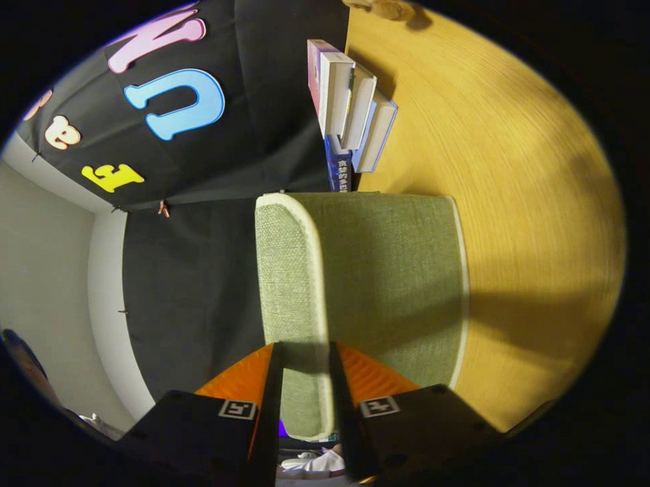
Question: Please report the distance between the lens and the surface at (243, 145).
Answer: around 75.0 cm

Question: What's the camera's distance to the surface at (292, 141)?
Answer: around 76.5 cm

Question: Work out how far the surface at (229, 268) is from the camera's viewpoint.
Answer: around 98.7 cm

